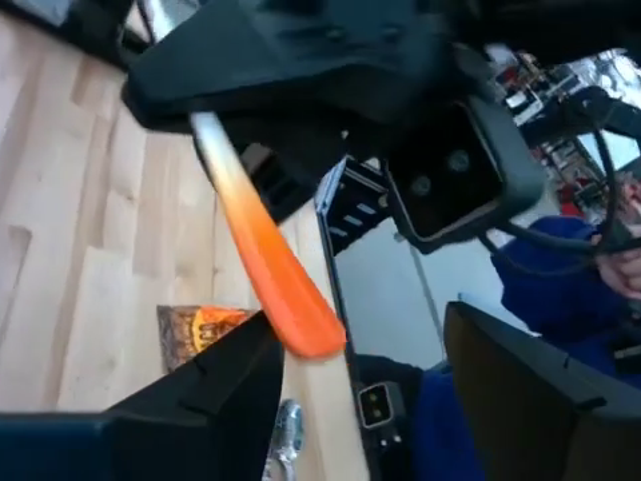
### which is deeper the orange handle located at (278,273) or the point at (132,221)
the point at (132,221)

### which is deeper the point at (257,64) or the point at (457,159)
the point at (457,159)

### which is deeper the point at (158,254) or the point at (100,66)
the point at (100,66)

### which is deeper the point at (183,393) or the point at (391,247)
the point at (391,247)

